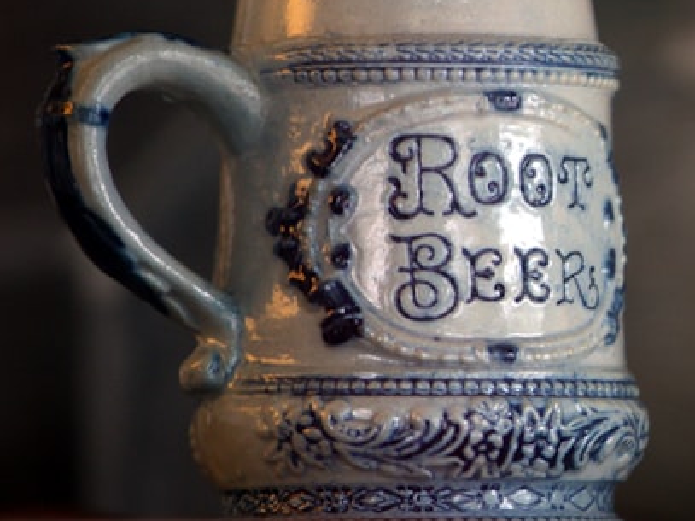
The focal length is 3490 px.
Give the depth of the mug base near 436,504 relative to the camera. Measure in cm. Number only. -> 76.8
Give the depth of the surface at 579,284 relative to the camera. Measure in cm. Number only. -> 79.9
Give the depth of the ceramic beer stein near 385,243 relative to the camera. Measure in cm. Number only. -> 77.5
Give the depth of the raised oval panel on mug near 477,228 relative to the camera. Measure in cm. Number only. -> 78.1
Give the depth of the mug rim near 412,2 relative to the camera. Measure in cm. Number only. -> 78.7
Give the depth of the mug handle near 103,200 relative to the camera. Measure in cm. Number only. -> 75.3
